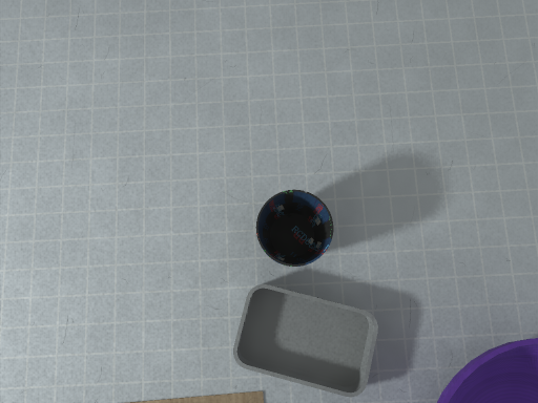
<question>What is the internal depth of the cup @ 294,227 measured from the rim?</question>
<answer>~0.05 m.</answer>
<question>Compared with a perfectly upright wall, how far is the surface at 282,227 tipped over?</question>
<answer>~90°.</answer>
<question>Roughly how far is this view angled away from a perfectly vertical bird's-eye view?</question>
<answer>~11°.</answer>
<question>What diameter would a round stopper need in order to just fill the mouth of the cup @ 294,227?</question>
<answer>~0.05 m.</answer>
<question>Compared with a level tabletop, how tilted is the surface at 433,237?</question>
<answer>~0°.</answer>
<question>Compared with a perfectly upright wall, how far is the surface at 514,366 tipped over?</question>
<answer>~48°.</answer>
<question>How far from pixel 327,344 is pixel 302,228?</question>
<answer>~0.09 m.</answer>
